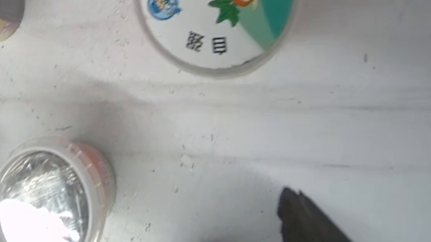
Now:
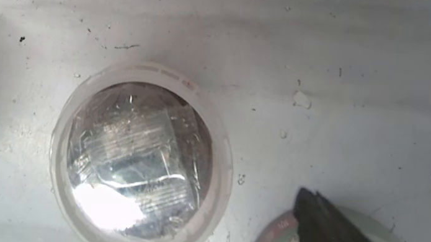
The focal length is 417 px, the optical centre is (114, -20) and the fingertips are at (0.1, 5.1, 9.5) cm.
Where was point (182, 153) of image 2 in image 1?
[69, 198]
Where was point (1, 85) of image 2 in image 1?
out of view
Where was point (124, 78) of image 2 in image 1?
[33, 148]
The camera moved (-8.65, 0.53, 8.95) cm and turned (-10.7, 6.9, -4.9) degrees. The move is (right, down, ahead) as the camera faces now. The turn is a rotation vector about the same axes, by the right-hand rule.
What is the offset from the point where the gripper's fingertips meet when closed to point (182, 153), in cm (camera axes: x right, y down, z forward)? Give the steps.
Match in image 1: (69, 198)
Lens distortion: small
With the camera's turn undone = (69, 198) rotated by (10.7, -6.9, 4.9) degrees = (8, 104)
Disparity in x = 8 - 182 = -174 px
Pixels from centre = 8 - 114 = -106 px
Depth = (focal length · move right - pixels from centre · move ahead) / disparity = (417 · (-8.65) - (-106) · 8.95) / (-174) = (-3607.05 - (-948.7)) / (-174) = -2658.35 / (-174) = 15.3 cm
Right of the camera ≈ 2.5 cm
Down from the camera ≈ 5.9 cm
From the fingertips = (right, down, depth) - fingertips = (2.5, 5.9, 15.3) - (0.1, 5.1, 9.5) = (2.4, 0.8, 5.8) cm
Is that point where the fingertips would close? no
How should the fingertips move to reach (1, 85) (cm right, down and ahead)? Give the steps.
Match in image 1: out of view, so can't triangulate
Estimated depth ≈ 23.0 cm
Right of the camera ≈ -6.2 cm
Down from the camera ≈ 5.4 cm
From the fingertips = (right, down, depth) - fingertips = (-6.2, 5.4, 23.0) - (0.1, 5.1, 9.5) = (-6.3, 0.3, 13.5) cm
Is that point where the fingertips would close? no
